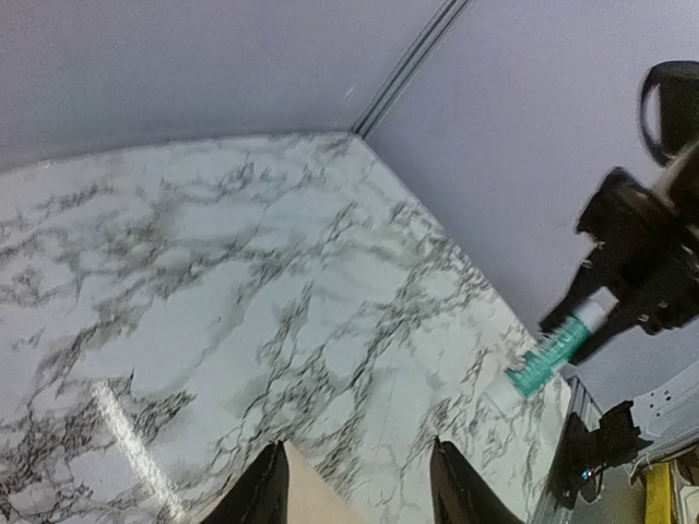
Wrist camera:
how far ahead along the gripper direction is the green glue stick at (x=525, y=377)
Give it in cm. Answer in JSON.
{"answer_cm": 6.5}
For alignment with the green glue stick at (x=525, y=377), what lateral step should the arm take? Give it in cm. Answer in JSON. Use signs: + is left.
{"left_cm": -8.2}
